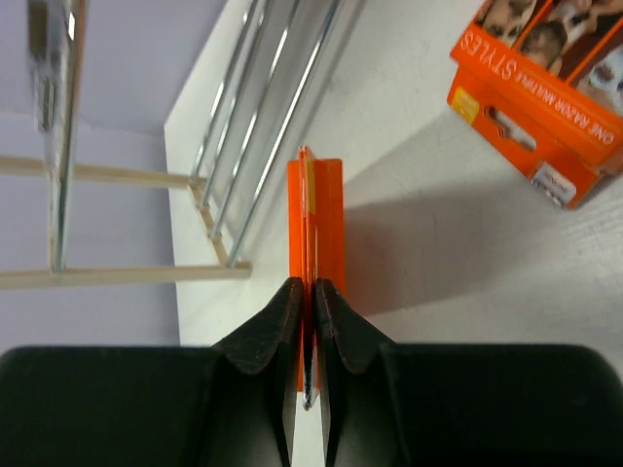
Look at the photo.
So is the point at [338, 27] further from the camera than 20 centimeters, would you say? (yes/no)
yes
So is the point at [126, 319] further from the camera than 80 centimeters, would you say? (yes/no)
no
So is the point at [144, 129] further from the camera than 130 centimeters, would you say? (yes/no)
no
So is the point at [341, 78] further from the camera than 13 centimeters, would you say? (yes/no)
yes
So is the point at [205, 208] further from the camera than 70 centimeters, would you say? (yes/no)
no
So is the point at [547, 382] further from the camera than 7 centimeters, would you say? (yes/no)
no
I'd like the distance from the camera to the point at [609, 237]. In centimetres, please.
16.3
From the point at [547, 382], how far is the point at [144, 129]? In centimetres, please.
84.6
